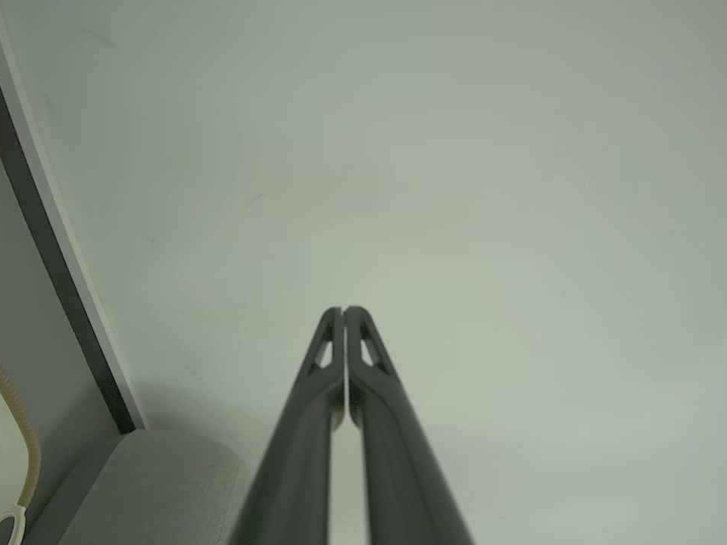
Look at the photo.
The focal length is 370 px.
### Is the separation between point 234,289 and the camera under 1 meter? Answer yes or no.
Yes.

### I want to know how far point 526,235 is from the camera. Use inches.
23.5 inches.

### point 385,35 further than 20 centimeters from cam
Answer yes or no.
Yes.

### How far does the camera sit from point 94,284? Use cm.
61.1 centimeters.

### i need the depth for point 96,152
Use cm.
50.6 centimeters.

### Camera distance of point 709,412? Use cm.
78.5 centimeters.

